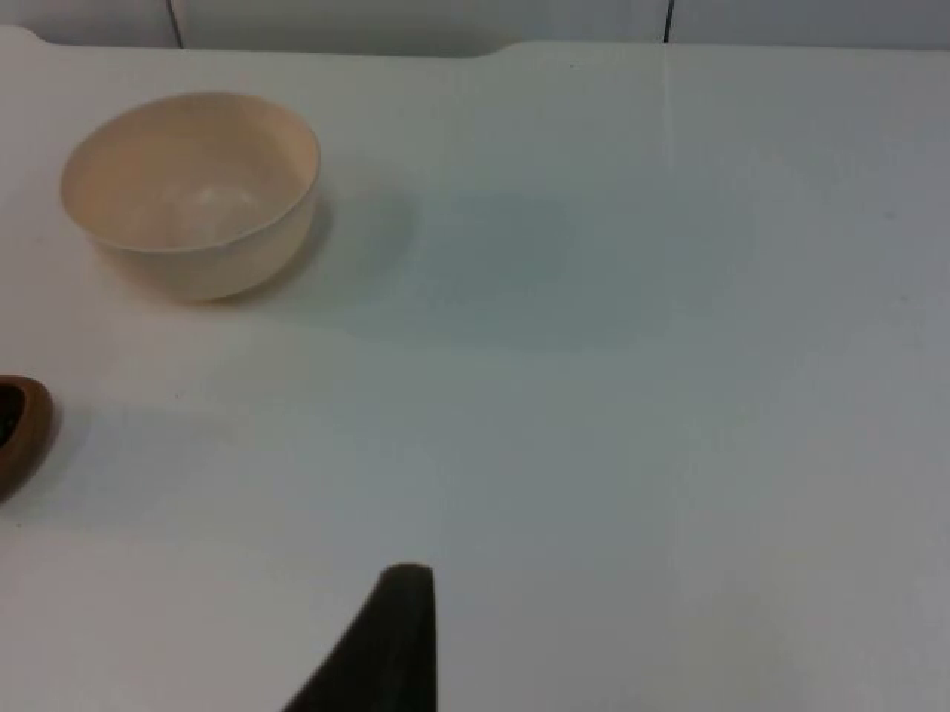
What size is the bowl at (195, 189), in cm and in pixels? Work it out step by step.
Actual size ≈ 14.2 cm
Opposite edges: (109, 120), (298, 248)
Size in pixels = √((298 - 109)² + (248 - 120)²) = 228 px
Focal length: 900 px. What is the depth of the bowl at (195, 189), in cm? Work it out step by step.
Distance = focal length · actual size / size in pixels = 900 · 14.2 / 228 = 56.1 cm
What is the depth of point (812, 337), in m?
0.514
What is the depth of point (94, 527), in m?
0.446
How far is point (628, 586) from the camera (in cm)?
41.7
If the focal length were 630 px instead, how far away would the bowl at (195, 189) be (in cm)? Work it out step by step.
Distance = focal length · actual size / size in pixels = 630 · 14.2 / 228 = 39.2 cm
